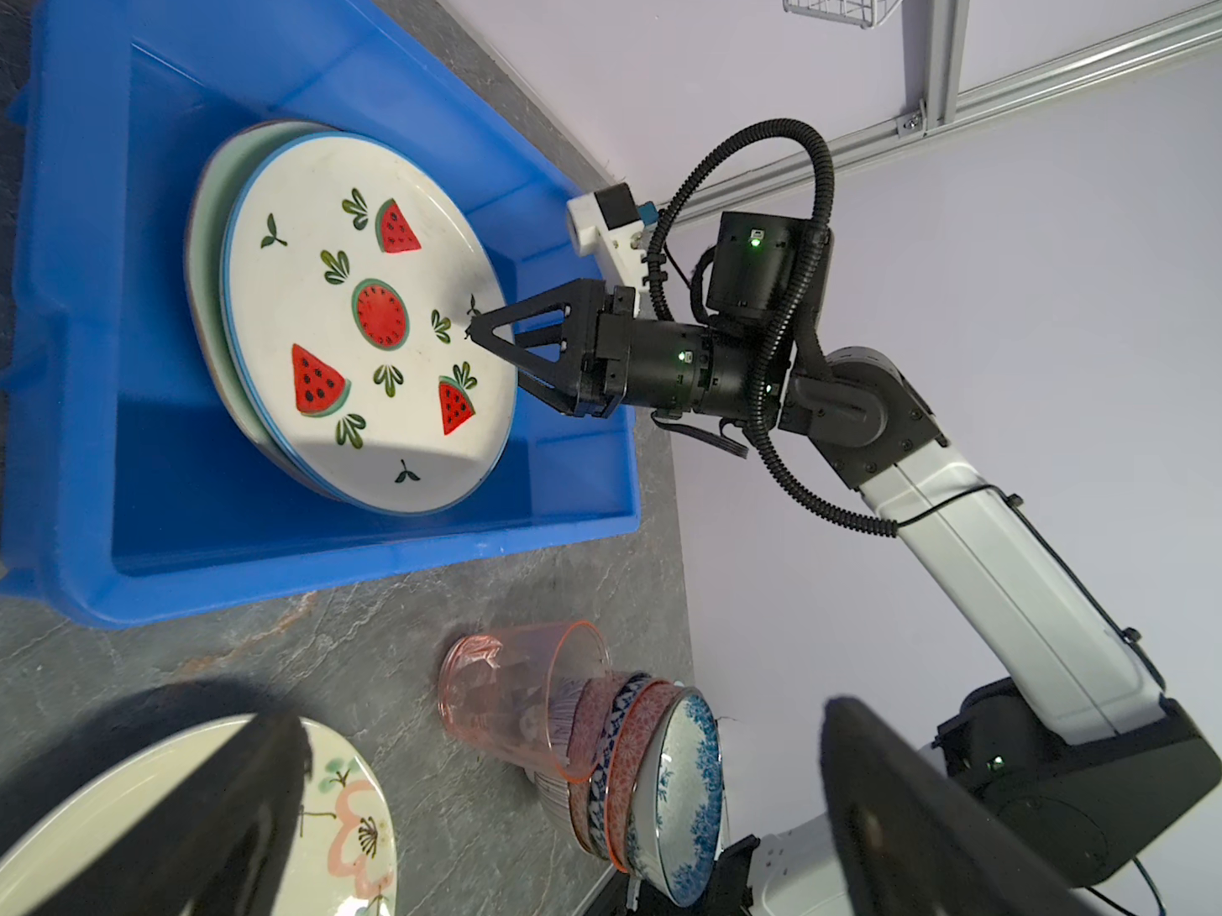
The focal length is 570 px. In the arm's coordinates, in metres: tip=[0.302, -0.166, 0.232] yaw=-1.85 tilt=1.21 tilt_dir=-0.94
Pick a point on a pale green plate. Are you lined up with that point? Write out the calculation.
Pale green plate: pixel (207, 267)
Spot straight below the gripper: (16, 693)
Offset right in the picture ≈ 0.012 m
Offset up in the picture ≈ 0.158 m
Picture right, in the arm's axes = (cos(yaw), sin(yaw)) = (cos(-1.85), sin(-1.85)) = (-0.276, -0.961)
Picture up, in the arm's axes = (-sin(yaw), cos(yaw)) = (0.961, -0.276)
Move = offset right × picture right + offset up × picture up = 0.012 × (-0.276, -0.961) + 0.158 × (0.961, -0.276) = (0.149, -0.055) m
New position = tip + move = (0.302, -0.166) + (0.149, -0.055) = (0.451, -0.221) m
Length of the move = √(0.149² + (-0.055)²) = 0.159 m
Lined up (within 0.02 m)? 0.159 ≥ 0.02, so no
